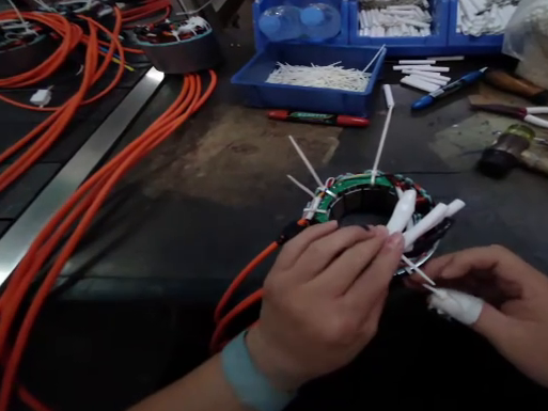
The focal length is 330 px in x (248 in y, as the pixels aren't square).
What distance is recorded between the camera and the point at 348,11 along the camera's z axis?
0.430 m

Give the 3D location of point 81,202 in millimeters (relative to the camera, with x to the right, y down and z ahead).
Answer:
(-198, -12, 417)

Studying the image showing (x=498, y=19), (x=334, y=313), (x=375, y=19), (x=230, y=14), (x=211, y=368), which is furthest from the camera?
(x=230, y=14)

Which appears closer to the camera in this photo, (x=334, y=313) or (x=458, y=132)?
(x=334, y=313)

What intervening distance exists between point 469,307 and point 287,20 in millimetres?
500

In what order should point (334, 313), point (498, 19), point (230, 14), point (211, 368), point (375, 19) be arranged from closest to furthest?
point (334, 313) → point (211, 368) → point (498, 19) → point (375, 19) → point (230, 14)

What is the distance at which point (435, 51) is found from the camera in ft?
1.431

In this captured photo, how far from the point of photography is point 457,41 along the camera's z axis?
0.408 metres

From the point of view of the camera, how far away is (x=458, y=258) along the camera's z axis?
0.229 m

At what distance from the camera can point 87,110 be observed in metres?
0.577

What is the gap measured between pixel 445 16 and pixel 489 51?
0.337 ft

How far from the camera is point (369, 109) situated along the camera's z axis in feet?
1.460

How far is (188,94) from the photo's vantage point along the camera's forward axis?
0.523m

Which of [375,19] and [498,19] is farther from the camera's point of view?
[375,19]

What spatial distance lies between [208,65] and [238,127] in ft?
0.686

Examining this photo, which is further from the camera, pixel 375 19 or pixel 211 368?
pixel 375 19

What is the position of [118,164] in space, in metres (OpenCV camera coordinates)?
(-0.172, -0.065, 0.421)

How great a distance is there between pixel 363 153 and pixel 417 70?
0.223m

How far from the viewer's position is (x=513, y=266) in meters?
0.209

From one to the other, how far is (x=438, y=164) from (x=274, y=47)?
36.7 cm

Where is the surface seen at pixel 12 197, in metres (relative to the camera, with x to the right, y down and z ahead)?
(-0.319, -0.025, 0.508)

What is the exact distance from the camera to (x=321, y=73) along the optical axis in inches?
18.66

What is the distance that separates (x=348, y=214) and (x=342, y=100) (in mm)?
195
